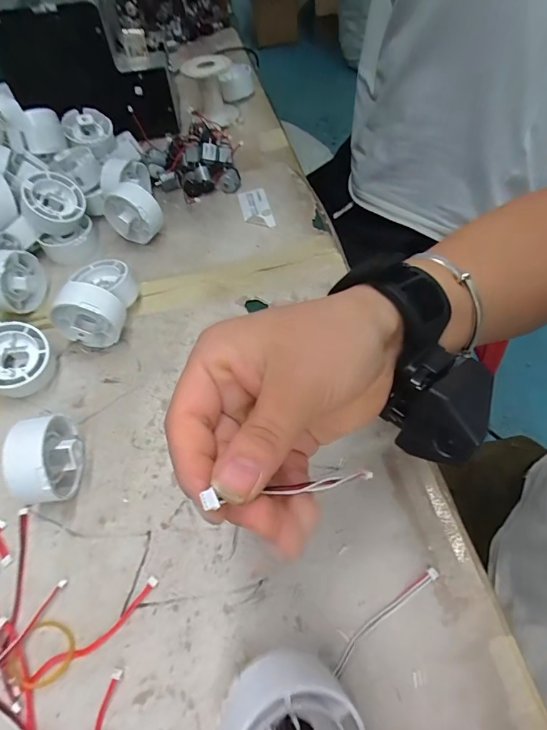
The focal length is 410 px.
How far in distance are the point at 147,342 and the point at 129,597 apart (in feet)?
0.625

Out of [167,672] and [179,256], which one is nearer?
[167,672]

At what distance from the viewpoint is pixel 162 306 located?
370 mm

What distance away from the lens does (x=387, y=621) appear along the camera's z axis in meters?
0.216

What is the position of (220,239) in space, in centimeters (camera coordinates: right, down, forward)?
(-5.5, -12.9, 42.1)

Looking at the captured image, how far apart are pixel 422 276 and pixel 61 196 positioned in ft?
1.239

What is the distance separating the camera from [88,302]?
31.1cm

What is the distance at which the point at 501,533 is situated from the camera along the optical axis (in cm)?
36.3

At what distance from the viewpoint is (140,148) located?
0.494 meters

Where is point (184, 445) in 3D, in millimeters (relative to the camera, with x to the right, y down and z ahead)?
(-31, 28, 142)

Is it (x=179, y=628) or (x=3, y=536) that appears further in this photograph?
(x=3, y=536)

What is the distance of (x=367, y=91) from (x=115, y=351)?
0.602 metres

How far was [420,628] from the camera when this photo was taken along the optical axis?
0.213m

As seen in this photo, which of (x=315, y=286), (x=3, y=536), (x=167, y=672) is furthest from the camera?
(x=315, y=286)

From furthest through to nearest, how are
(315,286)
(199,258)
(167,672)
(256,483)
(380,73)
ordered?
1. (380,73)
2. (199,258)
3. (315,286)
4. (167,672)
5. (256,483)

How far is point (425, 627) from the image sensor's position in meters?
0.213

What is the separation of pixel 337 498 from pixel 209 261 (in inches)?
10.01

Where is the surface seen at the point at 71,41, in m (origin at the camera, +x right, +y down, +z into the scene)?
(-0.238, -0.383, 0.485)

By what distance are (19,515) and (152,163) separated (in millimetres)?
396

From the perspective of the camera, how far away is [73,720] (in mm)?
208

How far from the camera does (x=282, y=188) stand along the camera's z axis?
1.517 feet

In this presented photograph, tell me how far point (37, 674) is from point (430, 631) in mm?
208

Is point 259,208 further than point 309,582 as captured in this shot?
Yes
